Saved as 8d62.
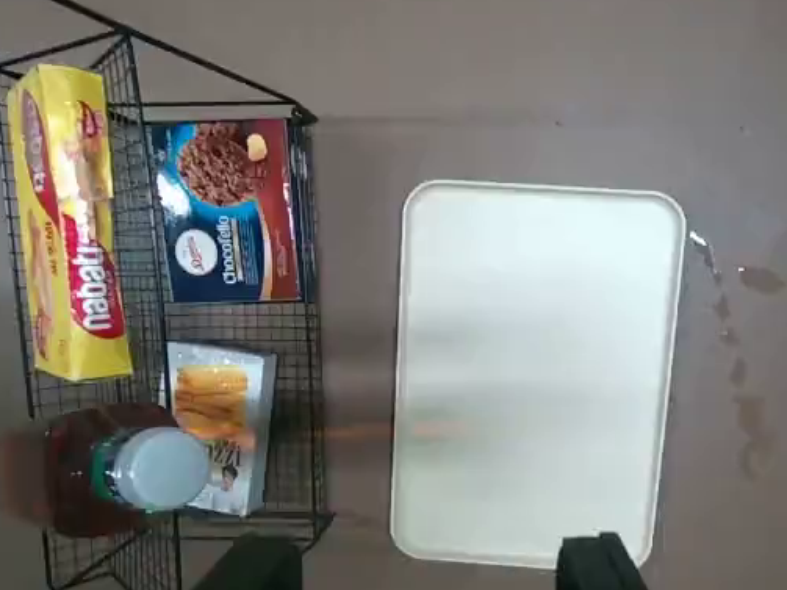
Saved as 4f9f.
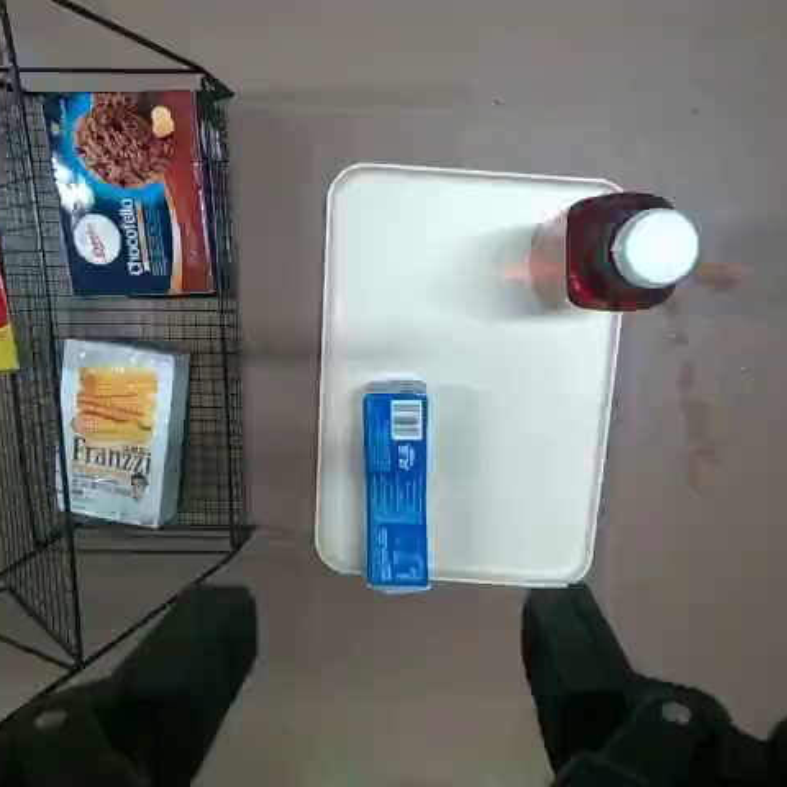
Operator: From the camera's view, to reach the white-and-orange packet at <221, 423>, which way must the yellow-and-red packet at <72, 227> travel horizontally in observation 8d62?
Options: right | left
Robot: right
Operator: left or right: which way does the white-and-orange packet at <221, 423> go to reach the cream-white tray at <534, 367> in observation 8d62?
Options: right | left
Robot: right
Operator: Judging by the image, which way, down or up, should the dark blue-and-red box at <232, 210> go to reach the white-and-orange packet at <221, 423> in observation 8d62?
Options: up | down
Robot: down
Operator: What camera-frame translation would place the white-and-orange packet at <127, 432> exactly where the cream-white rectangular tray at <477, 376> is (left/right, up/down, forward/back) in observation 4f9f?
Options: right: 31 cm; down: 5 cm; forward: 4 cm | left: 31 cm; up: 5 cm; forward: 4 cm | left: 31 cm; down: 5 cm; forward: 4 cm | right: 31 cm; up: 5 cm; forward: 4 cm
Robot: right: 31 cm; up: 5 cm; forward: 4 cm
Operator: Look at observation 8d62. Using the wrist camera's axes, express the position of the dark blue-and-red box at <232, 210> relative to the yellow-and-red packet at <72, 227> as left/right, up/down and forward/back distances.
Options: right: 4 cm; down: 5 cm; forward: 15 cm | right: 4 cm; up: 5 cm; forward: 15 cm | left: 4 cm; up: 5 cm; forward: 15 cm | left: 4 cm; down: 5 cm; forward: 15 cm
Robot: right: 4 cm; up: 5 cm; forward: 15 cm
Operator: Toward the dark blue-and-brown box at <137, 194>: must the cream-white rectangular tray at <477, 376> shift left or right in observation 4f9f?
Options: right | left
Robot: left
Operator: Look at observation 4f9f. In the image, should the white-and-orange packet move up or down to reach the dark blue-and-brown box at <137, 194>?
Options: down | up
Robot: up
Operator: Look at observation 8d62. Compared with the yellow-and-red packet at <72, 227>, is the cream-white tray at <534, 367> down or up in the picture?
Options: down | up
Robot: down
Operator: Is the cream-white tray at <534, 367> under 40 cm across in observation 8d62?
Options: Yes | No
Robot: Yes
